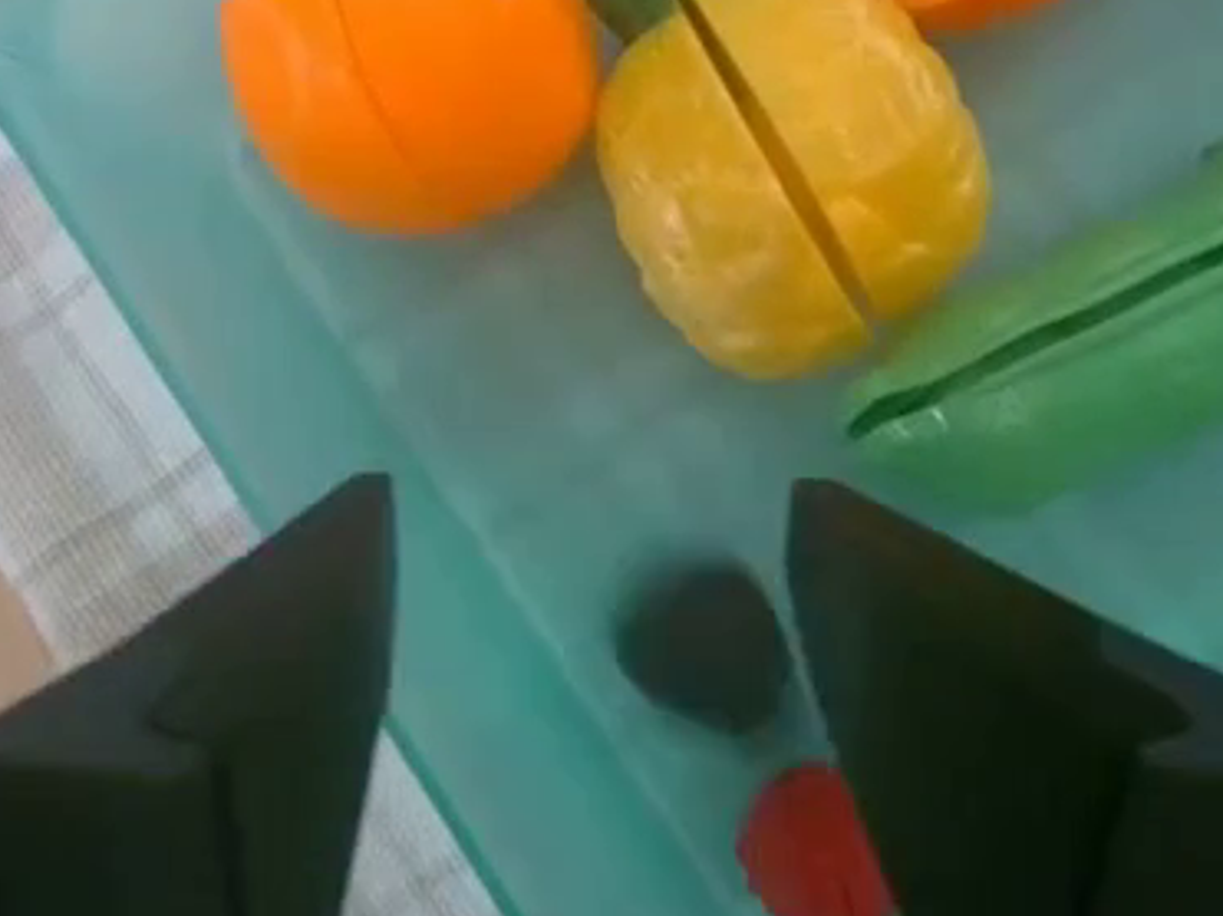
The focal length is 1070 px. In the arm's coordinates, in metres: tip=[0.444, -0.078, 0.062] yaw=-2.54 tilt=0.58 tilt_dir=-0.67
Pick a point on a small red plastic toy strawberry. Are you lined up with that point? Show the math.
Small red plastic toy strawberry: pixel (809, 855)
Going straight down, the gripper lands at: (651, 539)
Offset right in the image ≈ 0.022 m
Offset up in the image ≈ -0.044 m
Image right, in the arm's axes = (cos(yaw), sin(yaw)) = (cos(-2.54), sin(-2.54)) = (-0.824, -0.566)
Image up, in the arm's axes = (-sin(yaw), cos(yaw)) = (0.566, -0.824)
Move = offset right * image right + offset up * image up = 0.022 * (-0.824, -0.566) + (-0.044) * (0.566, -0.824) = (-0.043, 0.024) m
Target = tip + move = (0.444, -0.078) + (-0.043, 0.024) = (0.401, -0.054) m
Length of the move = sqrt((-0.043)^2 + 0.024^2) = 0.049 m
Lined up (within 0.02 m)? 0.049 >= 0.02, so no
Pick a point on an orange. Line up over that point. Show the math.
Orange: pixel (403, 28)
Going straight down, the gripper lands at: (651, 539)
Offset right in the image ≈ -0.026 m
Offset up in the image ≈ 0.064 m
Image right, in the arm's axes = (cos(yaw), sin(yaw)) = (cos(-2.54), sin(-2.54)) = (-0.824, -0.566)
Image up, in the arm's axes = (-sin(yaw), cos(yaw)) = (0.566, -0.824)
Move = offset right * image right + offset up * image up = -0.026 * (-0.824, -0.566) + 0.064 * (0.566, -0.824) = (0.058, -0.038) m
Target = tip + move = (0.444, -0.078) + (0.058, -0.038) = (0.502, -0.116) m
Length of the move = sqrt(0.058^2 + (-0.038)^2) = 0.069 m
Lined up already (within 0.02 m)? 0.069 >= 0.02, so no
